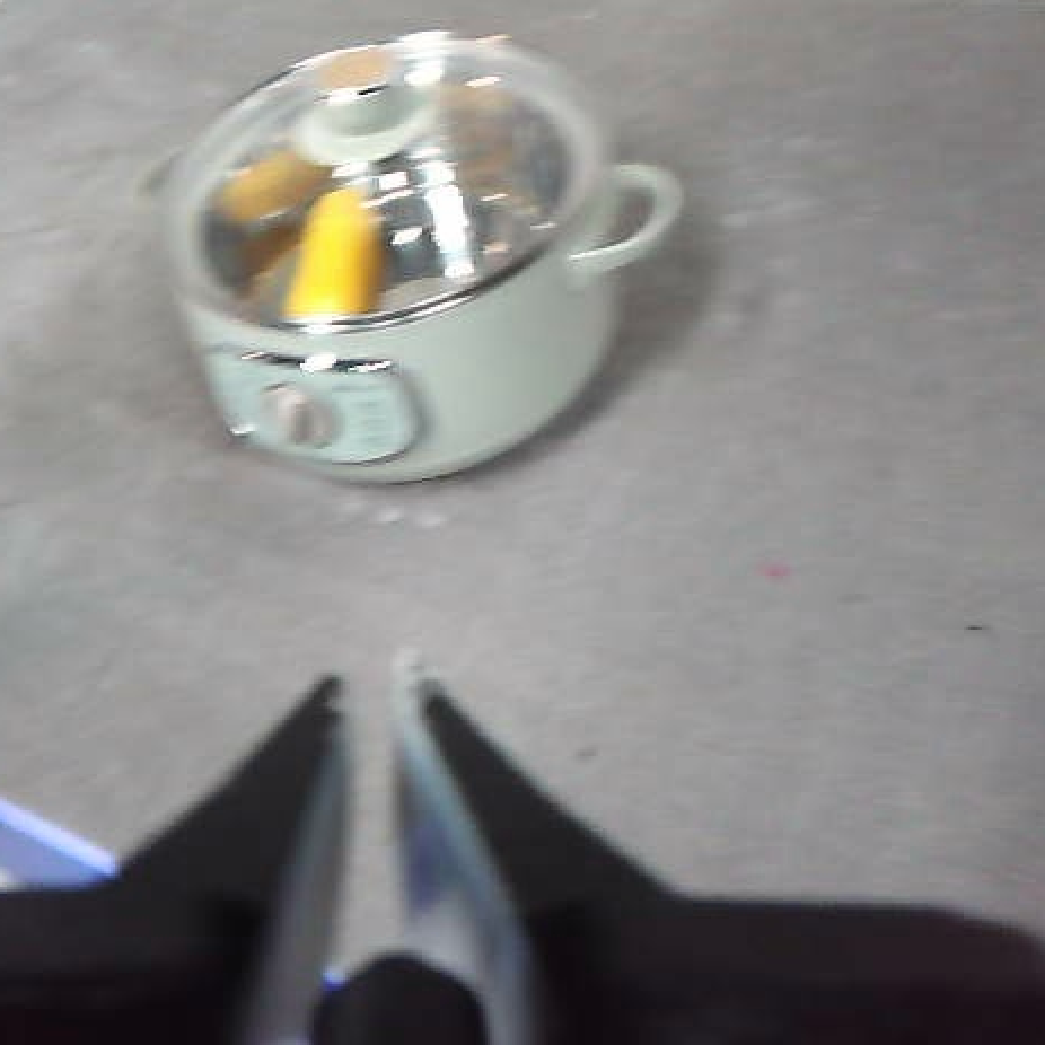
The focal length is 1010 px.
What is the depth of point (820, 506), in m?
0.52
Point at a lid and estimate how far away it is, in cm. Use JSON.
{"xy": [384, 233], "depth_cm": 62.7}
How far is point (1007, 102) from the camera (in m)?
0.66
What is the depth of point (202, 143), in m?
0.58
